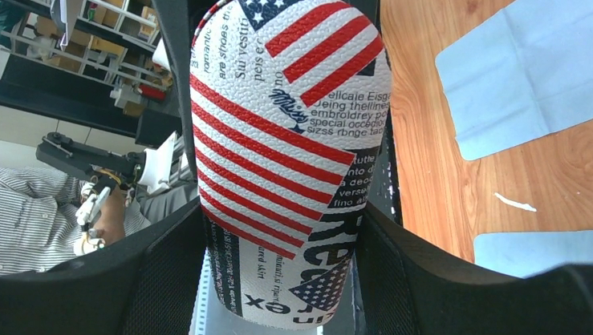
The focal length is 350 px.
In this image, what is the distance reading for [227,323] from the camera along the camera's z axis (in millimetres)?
601

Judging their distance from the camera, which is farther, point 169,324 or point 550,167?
point 550,167

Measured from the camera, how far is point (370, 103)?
3.75 inches

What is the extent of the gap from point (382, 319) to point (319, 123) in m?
0.058

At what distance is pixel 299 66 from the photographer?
0.089 m

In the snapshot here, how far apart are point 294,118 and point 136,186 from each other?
105.5 centimetres

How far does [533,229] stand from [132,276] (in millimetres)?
294

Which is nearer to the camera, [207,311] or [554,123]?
[554,123]

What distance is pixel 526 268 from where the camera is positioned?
0.267 metres

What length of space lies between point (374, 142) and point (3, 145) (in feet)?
15.047

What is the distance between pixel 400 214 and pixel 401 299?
0.992 feet

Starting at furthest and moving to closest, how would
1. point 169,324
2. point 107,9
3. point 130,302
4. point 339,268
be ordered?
point 107,9 > point 339,268 > point 169,324 > point 130,302

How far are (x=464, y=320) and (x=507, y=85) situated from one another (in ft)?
1.040

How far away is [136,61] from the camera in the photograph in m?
4.586

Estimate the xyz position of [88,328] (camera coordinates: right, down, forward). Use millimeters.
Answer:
(-37, 29, 62)

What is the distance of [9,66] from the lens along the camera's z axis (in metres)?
3.959

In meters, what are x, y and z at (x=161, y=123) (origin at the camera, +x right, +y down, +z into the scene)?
(-1.507, -0.500, 3.835)

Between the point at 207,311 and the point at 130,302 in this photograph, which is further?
the point at 207,311

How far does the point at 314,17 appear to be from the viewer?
8.7cm

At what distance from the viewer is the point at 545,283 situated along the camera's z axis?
4.0 centimetres

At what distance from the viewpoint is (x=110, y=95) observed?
448.2 centimetres

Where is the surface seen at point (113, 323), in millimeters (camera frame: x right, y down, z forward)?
(-37, 31, 70)

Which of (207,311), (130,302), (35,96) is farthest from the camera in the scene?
(35,96)
